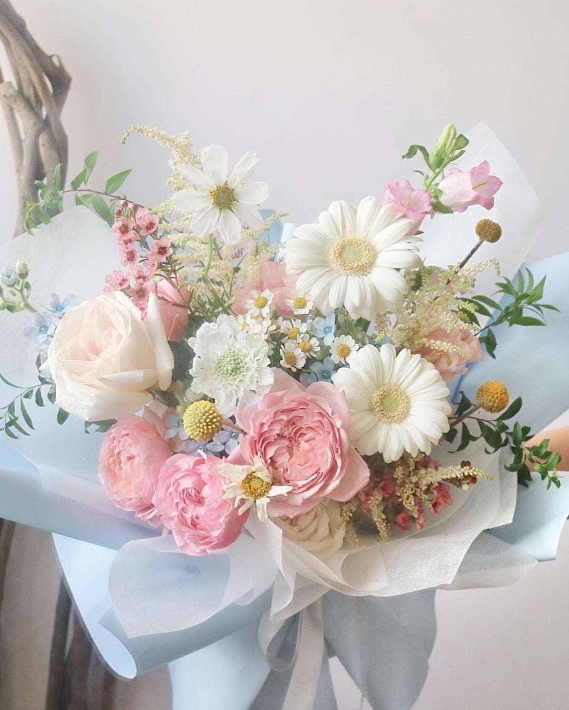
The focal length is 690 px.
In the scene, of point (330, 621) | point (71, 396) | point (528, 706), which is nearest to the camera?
point (71, 396)

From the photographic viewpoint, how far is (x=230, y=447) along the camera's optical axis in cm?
47

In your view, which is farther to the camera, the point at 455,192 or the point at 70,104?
the point at 70,104

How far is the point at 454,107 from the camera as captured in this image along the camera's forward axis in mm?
1046

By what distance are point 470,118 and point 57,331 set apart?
0.79 m

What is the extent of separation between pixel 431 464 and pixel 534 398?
0.14 m

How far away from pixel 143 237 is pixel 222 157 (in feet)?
0.27

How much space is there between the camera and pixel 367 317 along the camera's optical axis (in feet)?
1.46

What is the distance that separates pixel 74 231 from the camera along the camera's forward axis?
0.58m

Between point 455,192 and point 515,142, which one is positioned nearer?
point 455,192

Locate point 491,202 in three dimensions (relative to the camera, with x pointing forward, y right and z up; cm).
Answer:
(49, 14, 11)

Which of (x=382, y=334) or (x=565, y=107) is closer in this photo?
(x=382, y=334)

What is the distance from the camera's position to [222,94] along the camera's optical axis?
106 centimetres

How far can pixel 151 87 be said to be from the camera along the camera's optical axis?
3.46 ft

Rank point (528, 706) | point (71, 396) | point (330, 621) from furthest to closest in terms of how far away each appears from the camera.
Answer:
1. point (528, 706)
2. point (330, 621)
3. point (71, 396)

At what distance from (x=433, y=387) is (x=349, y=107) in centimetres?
73

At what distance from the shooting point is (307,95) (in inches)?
41.6

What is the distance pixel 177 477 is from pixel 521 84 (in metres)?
0.85

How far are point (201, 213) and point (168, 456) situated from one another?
18 cm

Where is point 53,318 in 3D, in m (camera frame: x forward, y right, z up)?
(0.51, -0.17, 0.03)

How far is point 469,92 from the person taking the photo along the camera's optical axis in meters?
1.04

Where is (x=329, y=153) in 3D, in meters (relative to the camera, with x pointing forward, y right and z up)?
(1.07, 0.07, 0.31)

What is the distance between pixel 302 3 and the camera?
40.5 inches
